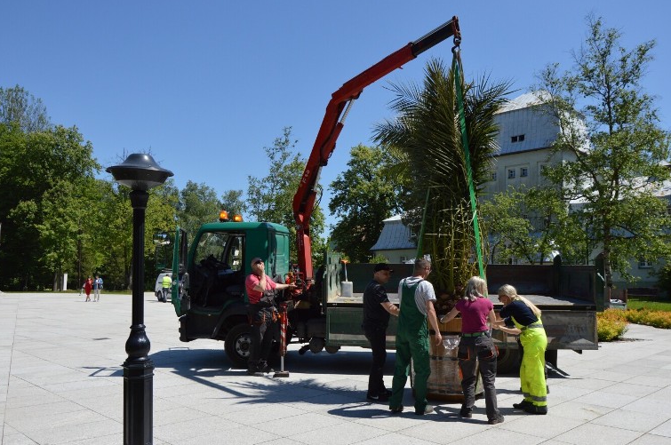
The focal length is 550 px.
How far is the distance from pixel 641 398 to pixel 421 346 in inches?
140

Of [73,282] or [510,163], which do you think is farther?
[73,282]

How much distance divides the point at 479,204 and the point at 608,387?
353cm

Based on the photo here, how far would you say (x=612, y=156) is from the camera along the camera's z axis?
839 inches

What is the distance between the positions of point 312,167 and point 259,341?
4017 mm

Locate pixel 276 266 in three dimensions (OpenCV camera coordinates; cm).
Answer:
(-114, 85, 1078)

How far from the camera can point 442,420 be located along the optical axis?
6596 millimetres

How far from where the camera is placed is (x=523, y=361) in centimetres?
702

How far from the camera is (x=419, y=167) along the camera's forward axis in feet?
27.9

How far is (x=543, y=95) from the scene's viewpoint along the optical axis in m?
26.0

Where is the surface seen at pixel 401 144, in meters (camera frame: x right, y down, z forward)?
(1.16, -1.37, 9.64)

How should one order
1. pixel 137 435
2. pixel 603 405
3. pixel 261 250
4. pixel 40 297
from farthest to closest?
pixel 40 297 → pixel 261 250 → pixel 603 405 → pixel 137 435

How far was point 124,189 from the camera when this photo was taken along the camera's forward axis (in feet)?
164

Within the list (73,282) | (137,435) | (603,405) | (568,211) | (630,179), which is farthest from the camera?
(73,282)

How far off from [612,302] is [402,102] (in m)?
20.6

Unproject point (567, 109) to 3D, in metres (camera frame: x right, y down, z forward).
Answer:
(10.40, -5.06, 24.52)

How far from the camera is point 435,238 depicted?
26.1ft

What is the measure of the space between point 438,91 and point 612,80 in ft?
57.6

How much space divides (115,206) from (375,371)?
162 feet

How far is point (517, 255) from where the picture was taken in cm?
3331

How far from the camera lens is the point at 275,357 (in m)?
10.2

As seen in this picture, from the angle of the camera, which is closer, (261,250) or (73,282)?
(261,250)

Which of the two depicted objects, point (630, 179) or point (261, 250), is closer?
point (261, 250)
